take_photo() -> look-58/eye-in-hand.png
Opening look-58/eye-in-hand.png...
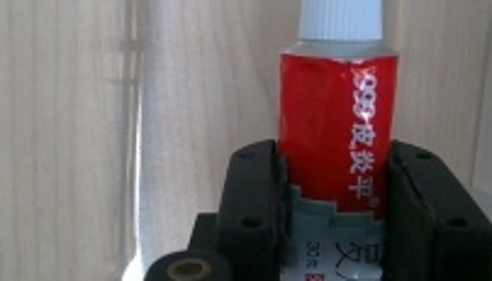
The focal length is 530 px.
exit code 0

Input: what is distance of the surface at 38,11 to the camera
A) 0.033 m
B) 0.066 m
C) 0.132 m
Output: C)
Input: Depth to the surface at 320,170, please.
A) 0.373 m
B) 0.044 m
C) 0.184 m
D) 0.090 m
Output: D)
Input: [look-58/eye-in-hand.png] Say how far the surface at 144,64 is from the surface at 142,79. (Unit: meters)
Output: 0.004 m
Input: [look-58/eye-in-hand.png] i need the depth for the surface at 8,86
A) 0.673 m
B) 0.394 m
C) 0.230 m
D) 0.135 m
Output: D)
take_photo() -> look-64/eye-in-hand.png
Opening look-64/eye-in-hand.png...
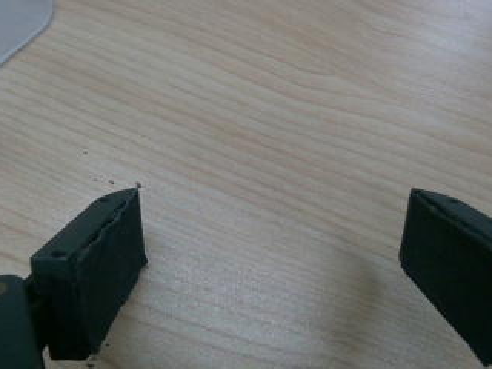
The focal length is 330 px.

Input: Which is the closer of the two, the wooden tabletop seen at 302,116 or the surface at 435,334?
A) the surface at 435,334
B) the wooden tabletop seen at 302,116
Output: A)
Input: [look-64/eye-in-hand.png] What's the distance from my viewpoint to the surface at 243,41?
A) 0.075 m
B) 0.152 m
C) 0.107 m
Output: B)
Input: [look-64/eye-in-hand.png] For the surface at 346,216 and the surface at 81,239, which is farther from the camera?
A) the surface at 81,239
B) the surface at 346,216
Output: B)
